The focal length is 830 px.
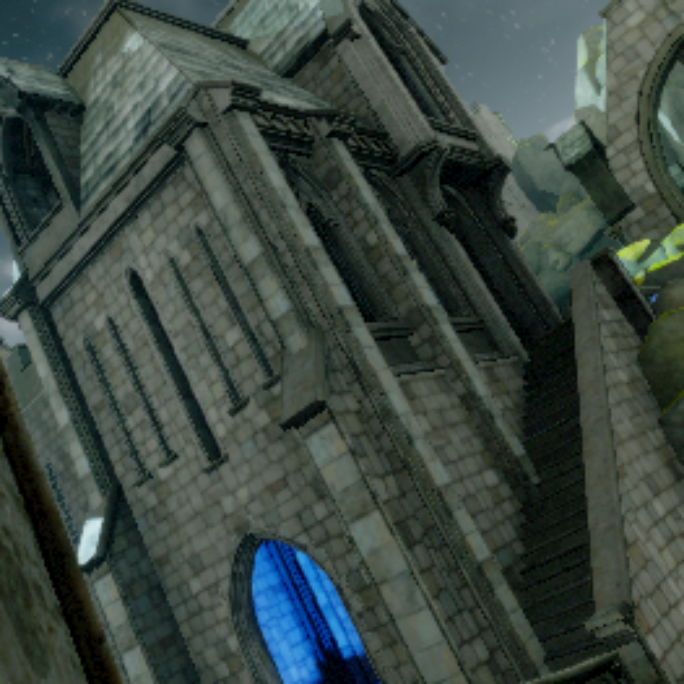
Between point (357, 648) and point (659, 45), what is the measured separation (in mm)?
19653

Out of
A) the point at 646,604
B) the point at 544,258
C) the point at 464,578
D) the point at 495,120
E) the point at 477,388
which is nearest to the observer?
the point at 646,604

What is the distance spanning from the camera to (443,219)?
20.8 metres

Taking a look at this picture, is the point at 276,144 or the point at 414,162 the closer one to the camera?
the point at 276,144

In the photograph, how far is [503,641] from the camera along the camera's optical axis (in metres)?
12.9

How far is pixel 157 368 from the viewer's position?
17.2m

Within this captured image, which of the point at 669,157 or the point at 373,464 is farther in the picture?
the point at 669,157

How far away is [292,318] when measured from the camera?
14489 millimetres

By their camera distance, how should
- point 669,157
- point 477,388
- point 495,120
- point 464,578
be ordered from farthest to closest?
1. point 495,120
2. point 669,157
3. point 477,388
4. point 464,578

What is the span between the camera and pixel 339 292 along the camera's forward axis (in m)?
14.7

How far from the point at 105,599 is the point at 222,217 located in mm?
8257

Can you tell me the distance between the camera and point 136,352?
57.7 ft

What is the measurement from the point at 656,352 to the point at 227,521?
941cm

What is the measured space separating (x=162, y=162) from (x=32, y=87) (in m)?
5.48

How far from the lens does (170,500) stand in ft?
56.6

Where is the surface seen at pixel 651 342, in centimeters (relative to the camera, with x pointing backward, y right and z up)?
(-1801, 631, 5)

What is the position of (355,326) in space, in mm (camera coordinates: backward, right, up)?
(-14453, 157, 299)

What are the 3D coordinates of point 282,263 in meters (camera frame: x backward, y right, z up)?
(-14.77, -1.13, 1.42)

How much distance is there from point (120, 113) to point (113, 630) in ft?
36.8

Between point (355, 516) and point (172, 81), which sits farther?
point (172, 81)

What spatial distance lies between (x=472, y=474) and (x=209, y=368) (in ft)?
17.7

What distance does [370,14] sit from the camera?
24482 mm

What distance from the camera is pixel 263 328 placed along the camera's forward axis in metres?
15.5
